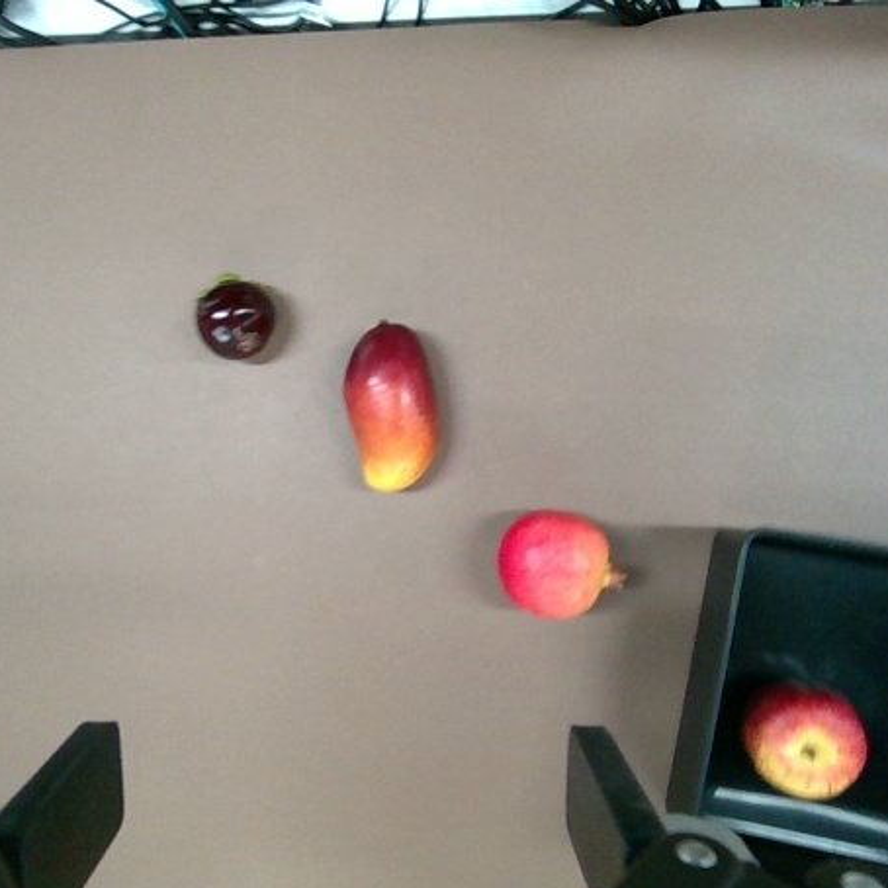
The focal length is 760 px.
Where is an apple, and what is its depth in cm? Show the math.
Location: (804, 738)
Edges: (793, 795), (815, 687)
Size in pixels = sqrt((815 - 793)^2 + (795 - 687)^2) = 110 px
Physical size ≈ 7.1 cm
Distance from the camera = focal length * physical size / size in pixels = 760 * 7.1 / 110 = 49.1 cm
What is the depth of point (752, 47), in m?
0.54
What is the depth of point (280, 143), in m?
0.60
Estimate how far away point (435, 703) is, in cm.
59.6
